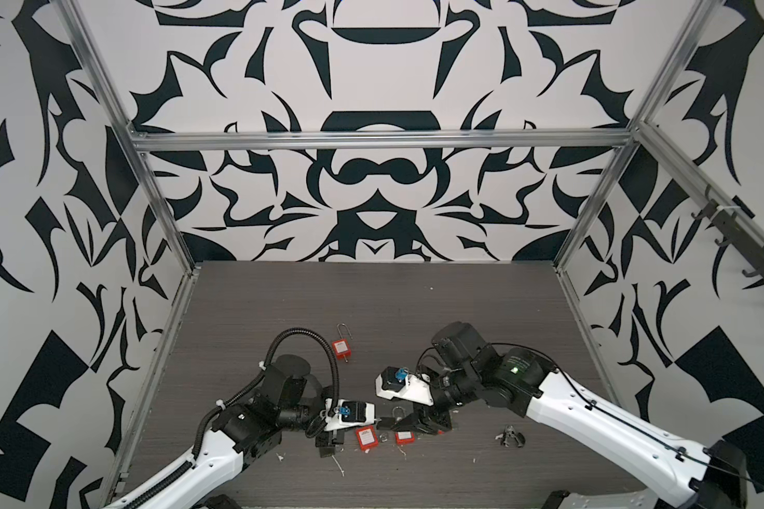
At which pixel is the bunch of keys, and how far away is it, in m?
(509, 434), 0.885 m
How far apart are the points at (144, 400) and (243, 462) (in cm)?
58.8
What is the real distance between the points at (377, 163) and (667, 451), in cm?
86.2
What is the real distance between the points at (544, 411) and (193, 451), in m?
0.459
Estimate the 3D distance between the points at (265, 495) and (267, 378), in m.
0.371
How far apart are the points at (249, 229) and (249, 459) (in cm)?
78.1
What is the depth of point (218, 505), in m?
0.662
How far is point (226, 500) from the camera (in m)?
0.688
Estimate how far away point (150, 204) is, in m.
1.081
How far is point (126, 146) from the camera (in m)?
0.957
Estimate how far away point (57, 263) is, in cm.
74.6
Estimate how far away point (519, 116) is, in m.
0.946
